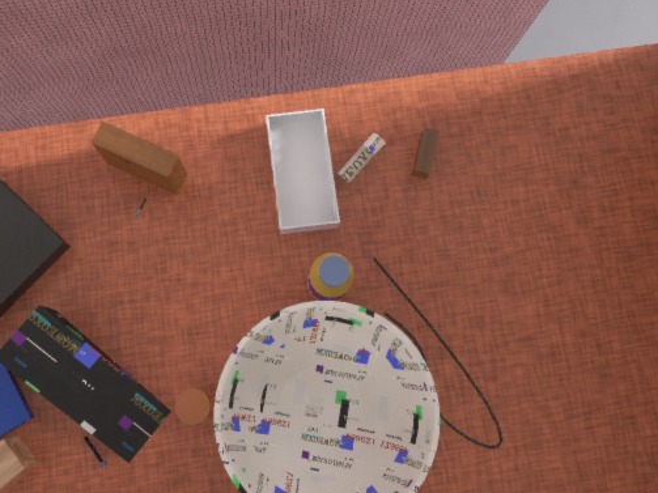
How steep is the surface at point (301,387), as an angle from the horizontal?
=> 0°
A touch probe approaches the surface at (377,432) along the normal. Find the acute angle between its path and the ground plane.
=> 47°
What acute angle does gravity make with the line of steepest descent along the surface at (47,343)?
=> 70°
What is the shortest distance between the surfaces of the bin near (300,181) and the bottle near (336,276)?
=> 3.8cm
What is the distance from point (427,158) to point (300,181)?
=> 14.5cm
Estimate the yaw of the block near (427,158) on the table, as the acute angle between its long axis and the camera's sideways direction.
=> 76°
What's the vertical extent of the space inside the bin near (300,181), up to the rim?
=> 2.9cm
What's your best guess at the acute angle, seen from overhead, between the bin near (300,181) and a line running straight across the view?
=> 82°
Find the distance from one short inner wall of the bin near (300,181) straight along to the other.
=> 12.8cm
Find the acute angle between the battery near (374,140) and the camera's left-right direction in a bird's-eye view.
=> 50°
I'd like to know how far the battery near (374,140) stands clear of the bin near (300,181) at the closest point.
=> 0.7cm
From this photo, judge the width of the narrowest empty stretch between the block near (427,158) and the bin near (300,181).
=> 9.2cm
